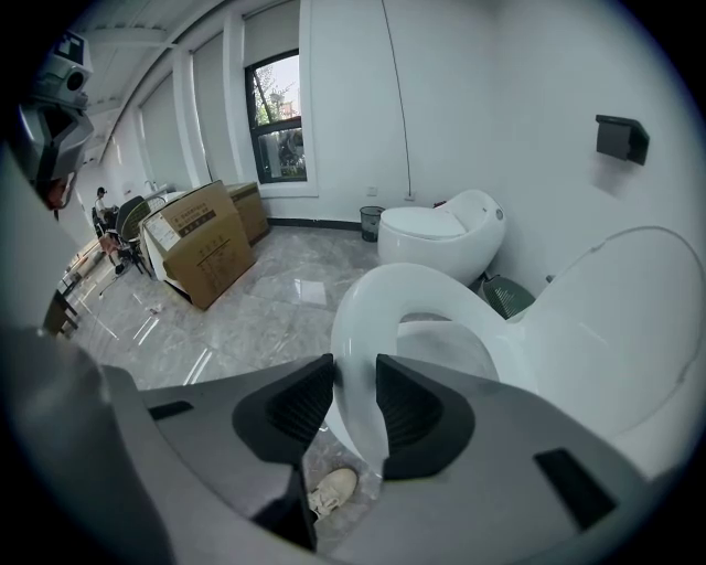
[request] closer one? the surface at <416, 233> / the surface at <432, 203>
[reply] the surface at <416, 233>
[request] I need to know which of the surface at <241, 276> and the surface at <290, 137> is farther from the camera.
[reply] the surface at <290, 137>
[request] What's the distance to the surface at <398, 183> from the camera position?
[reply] roughly 4 feet
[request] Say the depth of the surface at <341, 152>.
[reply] roughly 4 feet
